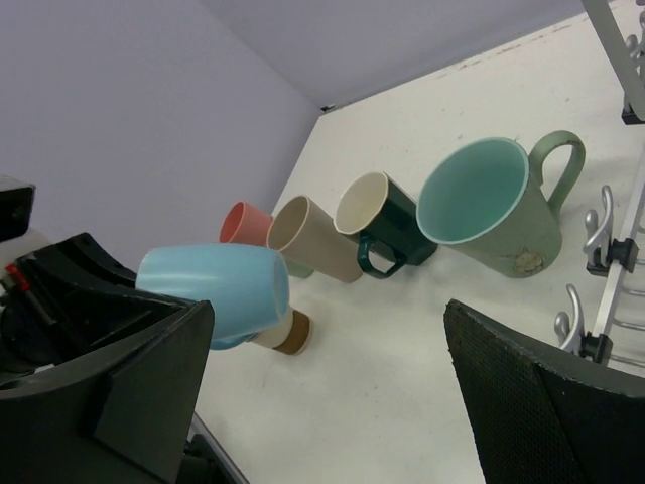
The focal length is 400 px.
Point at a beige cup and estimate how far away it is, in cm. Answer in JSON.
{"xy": [289, 337], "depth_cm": 56.3}
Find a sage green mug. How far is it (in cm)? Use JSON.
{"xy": [482, 207], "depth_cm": 40.0}
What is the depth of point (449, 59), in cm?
67.1
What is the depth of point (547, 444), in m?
0.08
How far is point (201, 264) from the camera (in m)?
0.28
